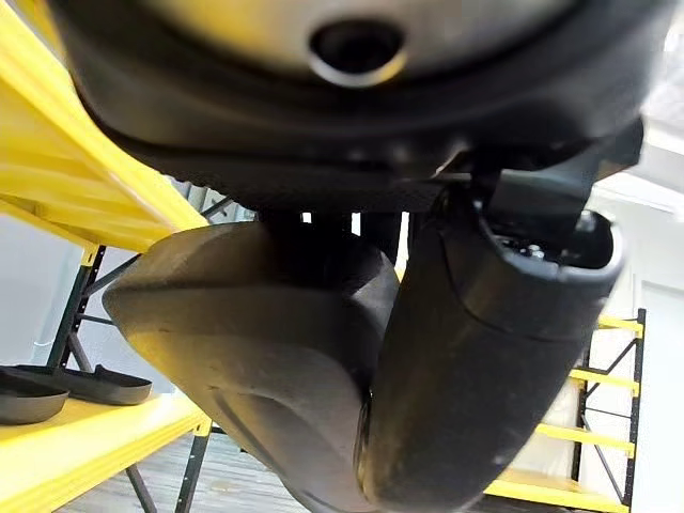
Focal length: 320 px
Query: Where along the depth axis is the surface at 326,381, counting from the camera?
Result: 3.7 in
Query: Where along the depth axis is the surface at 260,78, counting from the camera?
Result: 1.9 in
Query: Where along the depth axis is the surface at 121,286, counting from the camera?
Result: 4.3 in
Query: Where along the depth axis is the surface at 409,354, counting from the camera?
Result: 2.9 in
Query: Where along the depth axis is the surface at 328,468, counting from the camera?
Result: 4.9 in
